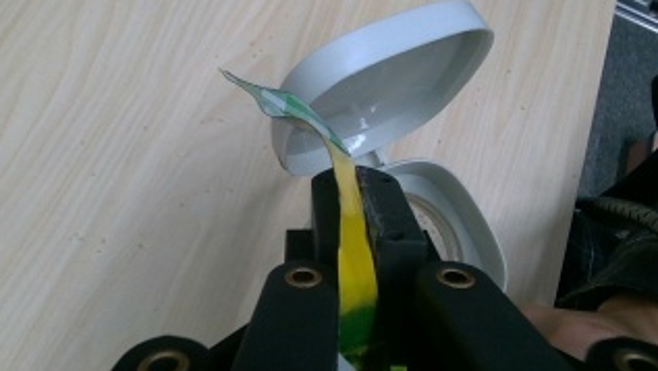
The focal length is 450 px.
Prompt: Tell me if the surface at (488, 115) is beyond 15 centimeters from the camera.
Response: yes

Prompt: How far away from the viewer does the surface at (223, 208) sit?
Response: approximately 27.8 centimeters

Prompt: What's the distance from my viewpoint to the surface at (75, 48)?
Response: approximately 29.0 centimeters

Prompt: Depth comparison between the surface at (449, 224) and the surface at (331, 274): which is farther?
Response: the surface at (449, 224)

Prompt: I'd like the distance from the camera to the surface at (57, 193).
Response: approximately 26.4 centimeters

